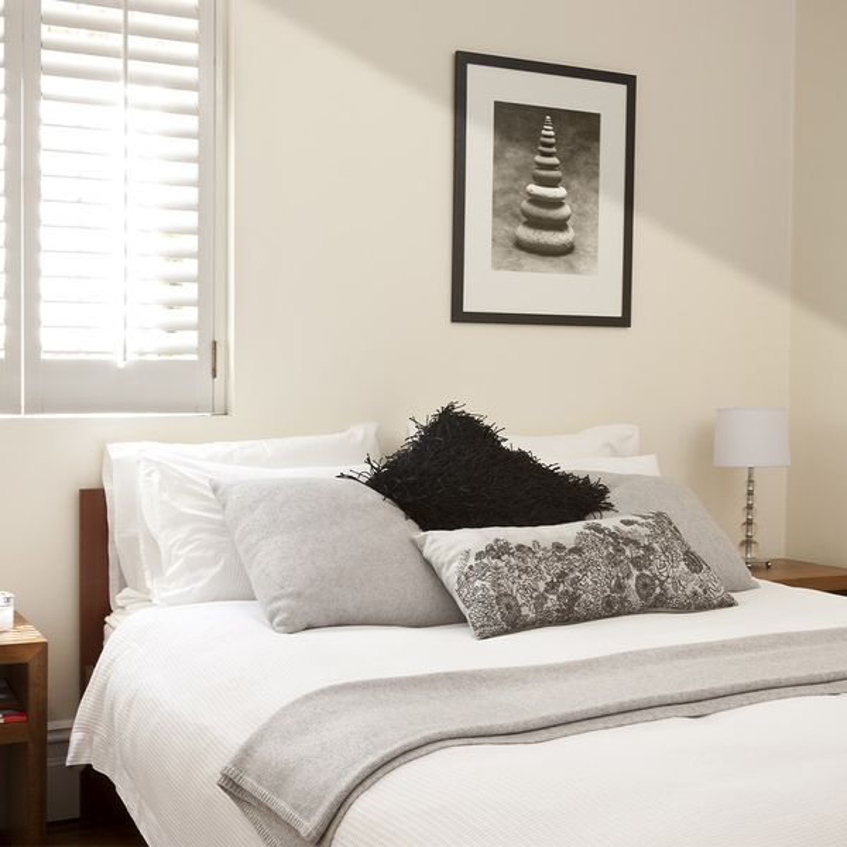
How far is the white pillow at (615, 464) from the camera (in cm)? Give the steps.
Opposite edges: (559, 464), (659, 465)
Real span: about 28.6 cm
Span in pixels = sqrt((659 - 559)^2 + (465 - 464)^2) = 100 px
Focal length: about 1180 px
Distance from the camera = focal length * real span / span in pixels = 1180 * 28.6 / 100 = 337.5 cm
